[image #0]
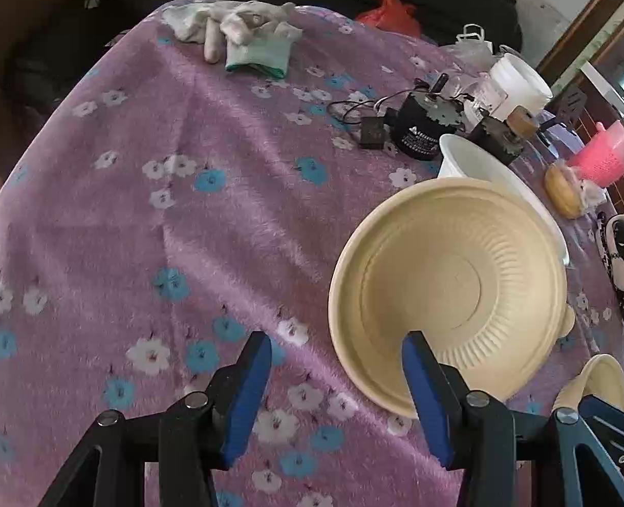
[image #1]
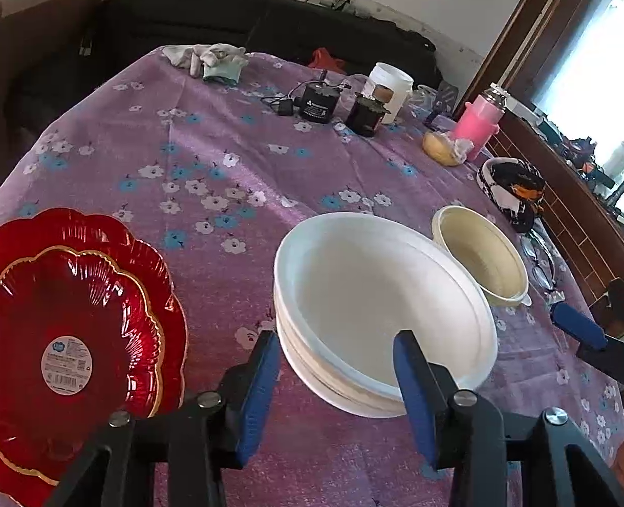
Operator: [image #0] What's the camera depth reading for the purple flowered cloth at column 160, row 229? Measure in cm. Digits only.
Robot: 19.9
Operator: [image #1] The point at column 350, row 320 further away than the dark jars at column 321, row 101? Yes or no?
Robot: No
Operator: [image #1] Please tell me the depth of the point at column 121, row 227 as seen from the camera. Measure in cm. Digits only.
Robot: 19.3
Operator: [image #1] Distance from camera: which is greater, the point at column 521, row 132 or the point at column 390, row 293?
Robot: point at column 521, row 132
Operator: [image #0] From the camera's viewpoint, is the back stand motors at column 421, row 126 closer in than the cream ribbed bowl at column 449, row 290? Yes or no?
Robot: No
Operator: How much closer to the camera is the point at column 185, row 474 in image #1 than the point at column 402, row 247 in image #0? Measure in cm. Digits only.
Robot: 12.7
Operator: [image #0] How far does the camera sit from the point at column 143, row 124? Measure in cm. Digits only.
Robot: 23.4
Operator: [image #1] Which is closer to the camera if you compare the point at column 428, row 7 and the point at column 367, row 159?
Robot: point at column 367, row 159
